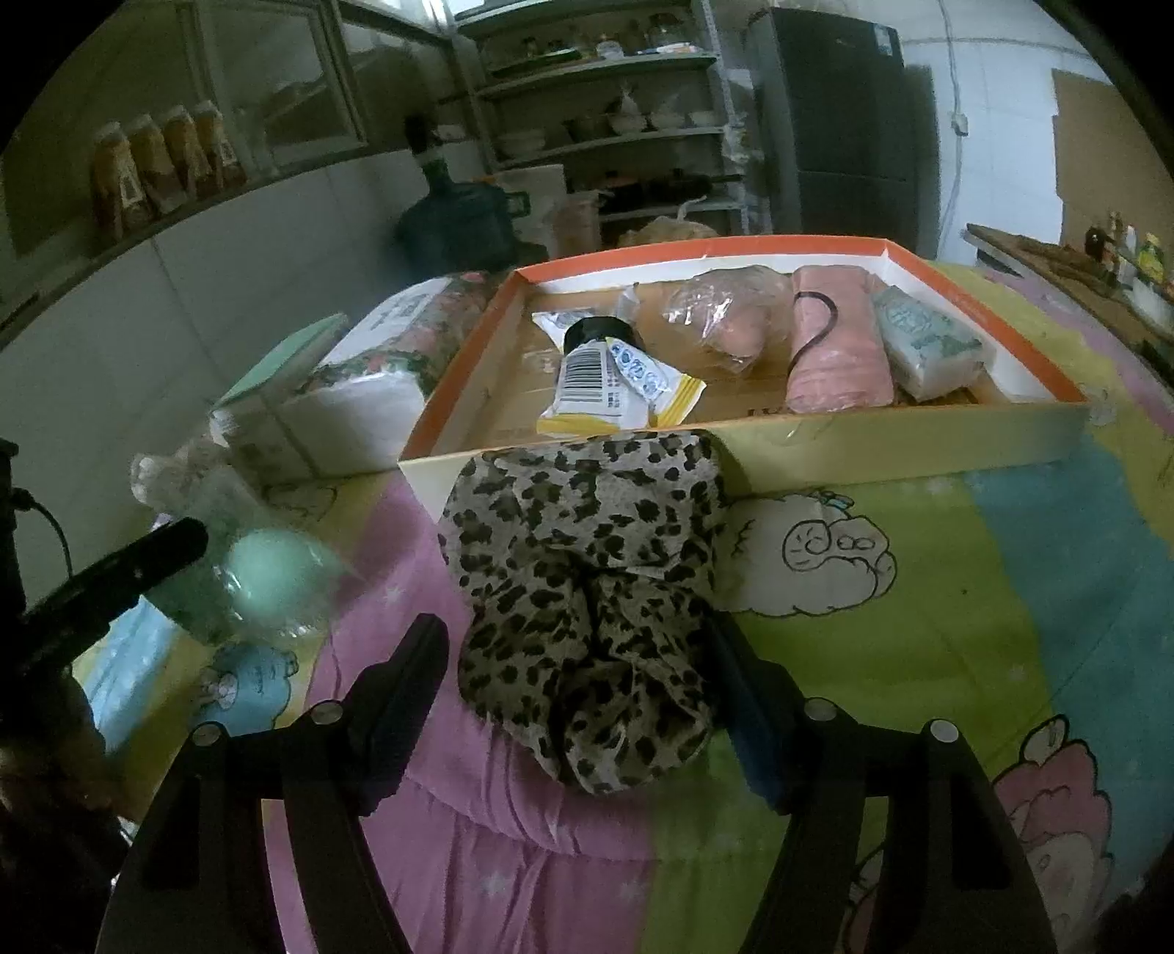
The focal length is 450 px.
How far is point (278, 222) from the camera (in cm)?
50.3
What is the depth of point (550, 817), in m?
0.092
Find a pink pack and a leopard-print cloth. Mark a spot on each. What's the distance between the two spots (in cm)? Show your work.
Pink pack: at (837, 352), depth ≈ 15.5 cm
Leopard-print cloth: at (580, 551), depth ≈ 12.0 cm
Offset across the image ≈ 12.8 cm
Depth offset = 15.5 - 12.0 = 3.5 cm
Distance = √(offset across the image² + depth offset²) = √(12.8² + 3.5²) = 13.3 cm
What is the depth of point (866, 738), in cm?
6.4
